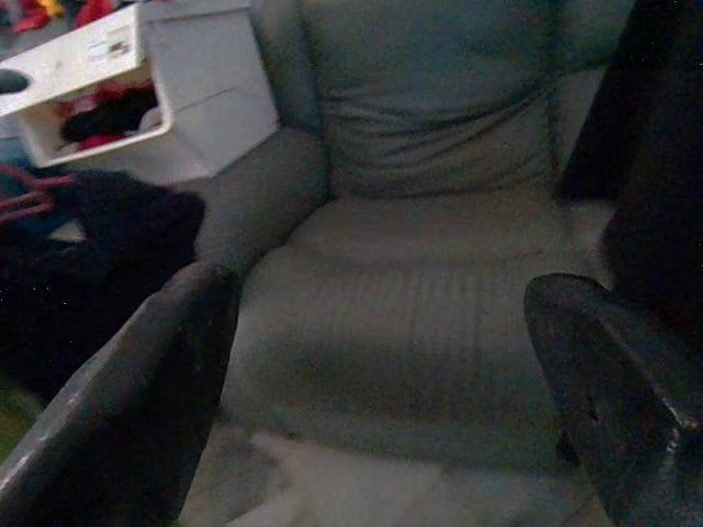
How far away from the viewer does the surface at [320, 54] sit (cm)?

around 96.6 cm

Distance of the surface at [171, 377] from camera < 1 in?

no

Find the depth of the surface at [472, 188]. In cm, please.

around 90.6 cm

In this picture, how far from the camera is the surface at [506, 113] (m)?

around 0.900 m

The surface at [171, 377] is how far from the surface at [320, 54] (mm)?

around 1019 mm

